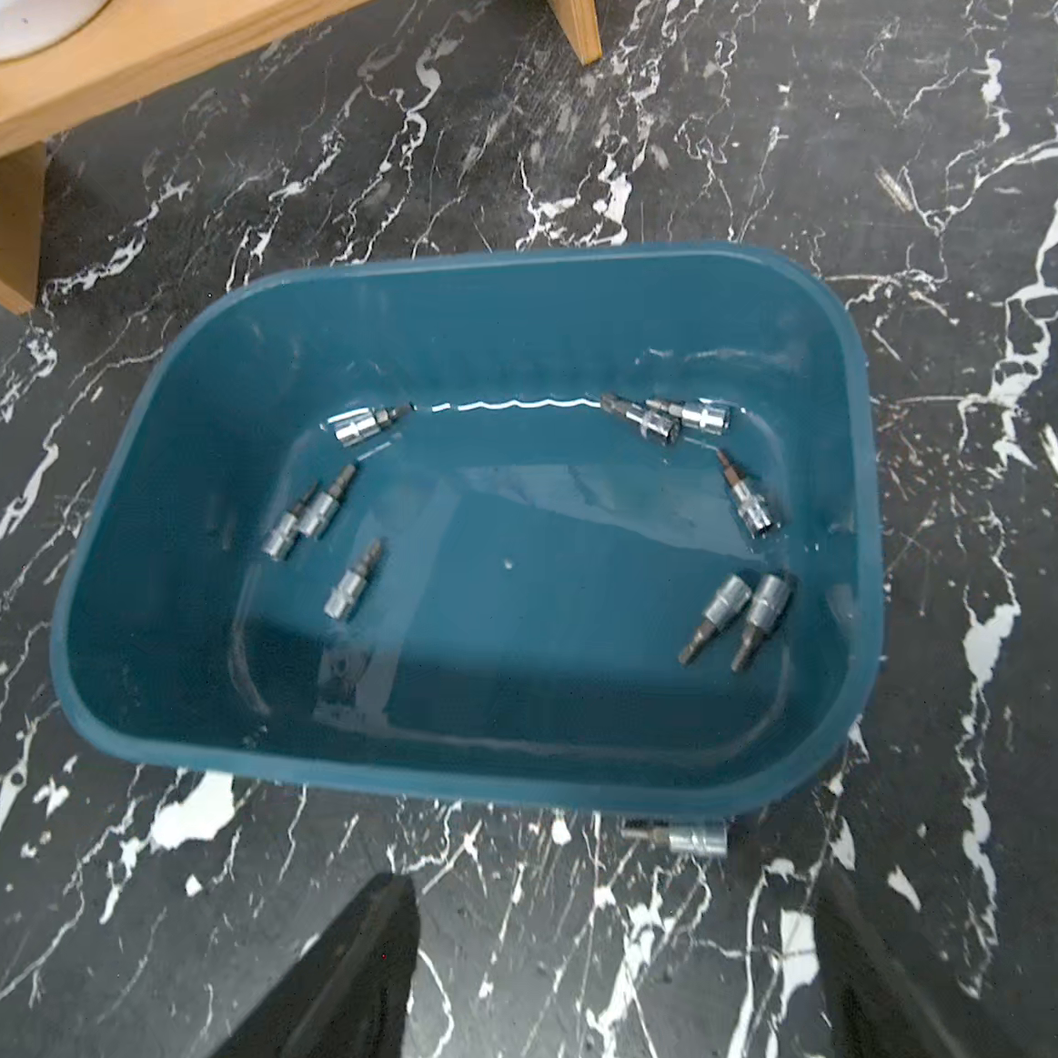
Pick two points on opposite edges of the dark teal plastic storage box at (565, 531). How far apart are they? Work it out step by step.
Physical span ≈ 24.5 cm
Edge pixels: (85, 531), (879, 531)
Span in pixels = 879 - 85 = 794 px
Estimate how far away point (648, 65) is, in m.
0.344
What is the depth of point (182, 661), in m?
0.222
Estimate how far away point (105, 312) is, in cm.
34.4
